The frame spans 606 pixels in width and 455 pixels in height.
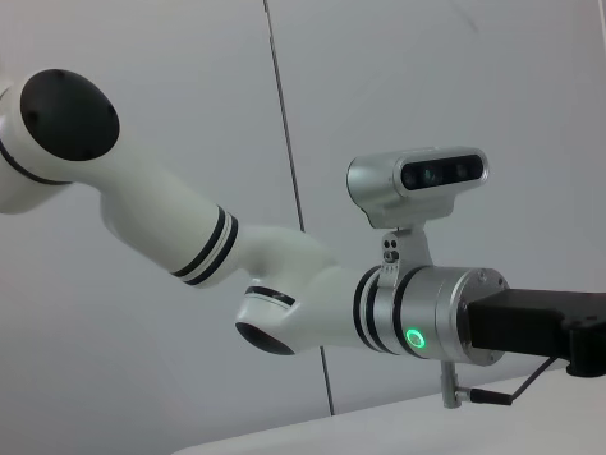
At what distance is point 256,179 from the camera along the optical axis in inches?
34.51

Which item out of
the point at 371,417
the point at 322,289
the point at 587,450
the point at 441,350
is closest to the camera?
the point at 441,350

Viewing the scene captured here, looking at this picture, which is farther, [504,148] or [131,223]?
[504,148]

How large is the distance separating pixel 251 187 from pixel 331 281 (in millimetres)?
335

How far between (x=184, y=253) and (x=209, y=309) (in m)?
0.34

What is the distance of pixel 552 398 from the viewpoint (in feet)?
2.67

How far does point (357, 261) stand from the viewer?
2.943ft

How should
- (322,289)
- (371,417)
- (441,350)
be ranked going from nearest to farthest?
1. (441,350)
2. (322,289)
3. (371,417)

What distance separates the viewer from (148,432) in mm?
877

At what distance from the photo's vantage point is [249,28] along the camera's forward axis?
34.11 inches

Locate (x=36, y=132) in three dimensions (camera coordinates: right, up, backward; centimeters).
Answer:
(-16.1, 5.8, -47.6)

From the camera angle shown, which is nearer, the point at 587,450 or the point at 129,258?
the point at 587,450

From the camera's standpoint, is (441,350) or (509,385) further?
(509,385)

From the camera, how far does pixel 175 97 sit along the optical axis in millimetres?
860

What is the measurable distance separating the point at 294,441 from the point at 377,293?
0.35 m

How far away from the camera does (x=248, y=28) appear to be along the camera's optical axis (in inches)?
34.10

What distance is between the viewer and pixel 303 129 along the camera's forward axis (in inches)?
34.68

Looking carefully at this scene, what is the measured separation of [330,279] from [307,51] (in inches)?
15.44

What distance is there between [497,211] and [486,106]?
126mm

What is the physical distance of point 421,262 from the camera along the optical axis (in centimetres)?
51.7

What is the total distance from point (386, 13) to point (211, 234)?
44.6cm

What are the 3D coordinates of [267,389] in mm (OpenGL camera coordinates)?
(-40, -185, -892)

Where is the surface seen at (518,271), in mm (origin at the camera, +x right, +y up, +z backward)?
(259, -53, -925)
